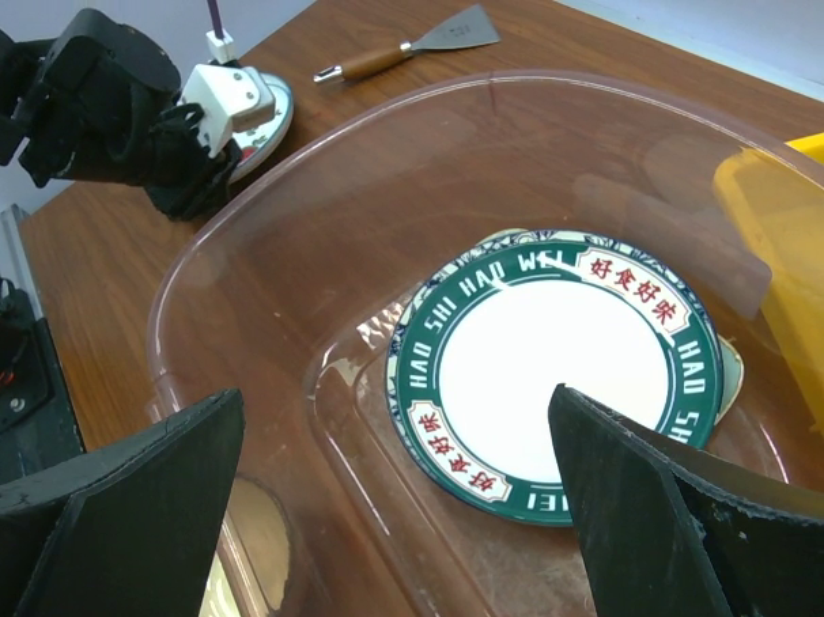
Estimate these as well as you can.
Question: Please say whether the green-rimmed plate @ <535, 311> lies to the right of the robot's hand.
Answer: Yes.

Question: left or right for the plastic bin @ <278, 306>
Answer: Left.

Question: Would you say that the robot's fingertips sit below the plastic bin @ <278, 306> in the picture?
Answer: Yes.

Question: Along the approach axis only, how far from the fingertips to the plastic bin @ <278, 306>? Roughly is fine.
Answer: 21 cm.

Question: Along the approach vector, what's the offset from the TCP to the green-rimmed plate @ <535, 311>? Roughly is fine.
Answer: 17 cm.

